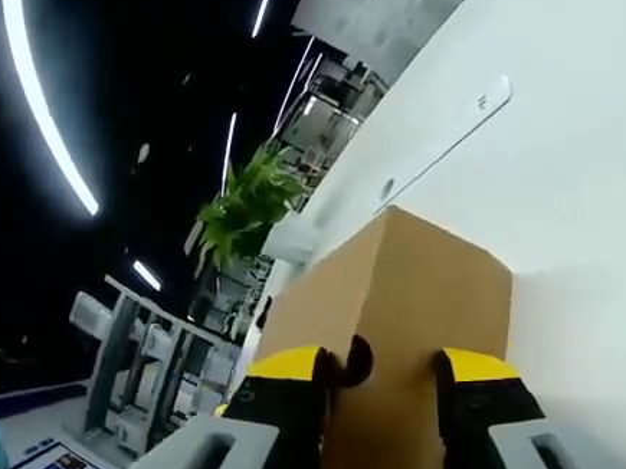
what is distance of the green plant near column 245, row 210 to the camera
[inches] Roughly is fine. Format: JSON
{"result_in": 31}

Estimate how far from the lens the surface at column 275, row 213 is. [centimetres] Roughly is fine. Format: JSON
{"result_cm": 79}

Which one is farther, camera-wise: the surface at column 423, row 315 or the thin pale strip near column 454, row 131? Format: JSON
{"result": "thin pale strip near column 454, row 131"}

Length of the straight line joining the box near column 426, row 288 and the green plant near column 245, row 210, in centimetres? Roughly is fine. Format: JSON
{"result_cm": 72}

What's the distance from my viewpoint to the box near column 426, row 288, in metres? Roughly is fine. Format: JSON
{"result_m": 0.13}

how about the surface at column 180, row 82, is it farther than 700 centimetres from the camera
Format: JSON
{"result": false}

